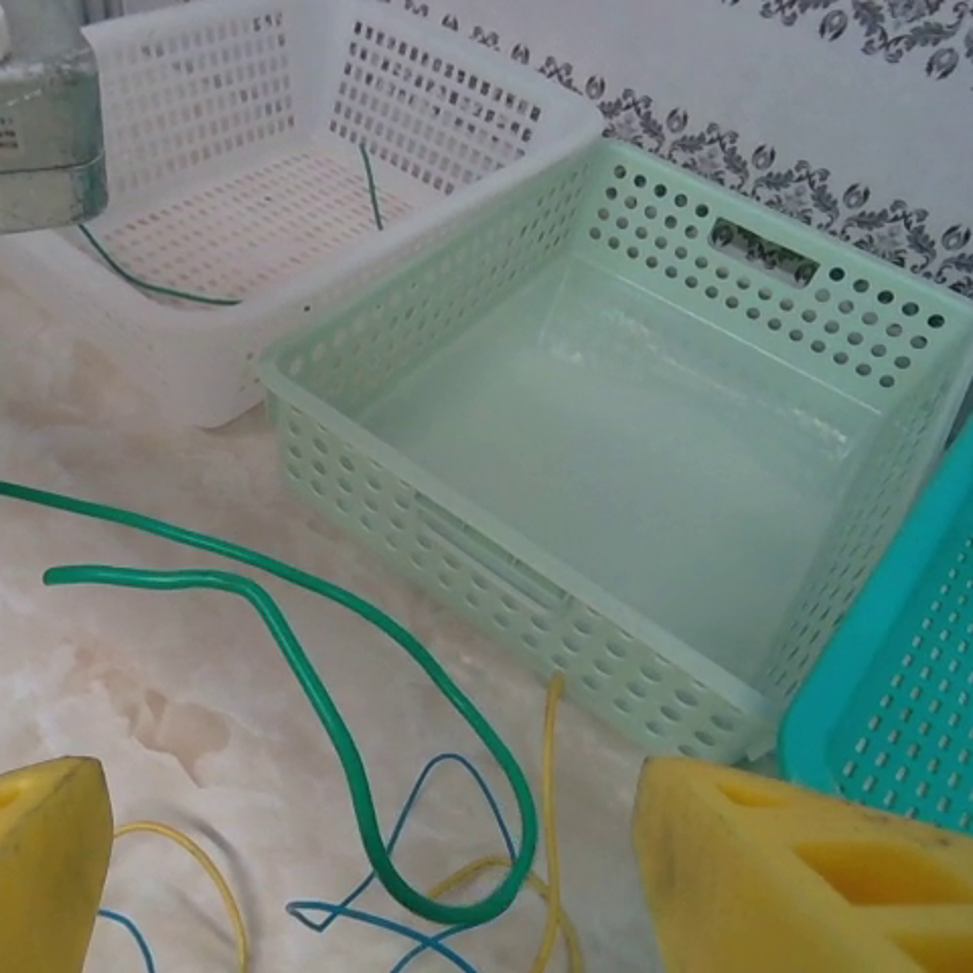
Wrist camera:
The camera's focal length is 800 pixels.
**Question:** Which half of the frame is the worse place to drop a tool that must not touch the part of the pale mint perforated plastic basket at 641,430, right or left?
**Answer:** right

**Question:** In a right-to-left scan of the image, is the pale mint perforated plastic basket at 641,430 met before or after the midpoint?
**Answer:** before

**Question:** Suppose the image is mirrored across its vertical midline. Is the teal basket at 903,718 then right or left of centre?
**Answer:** left

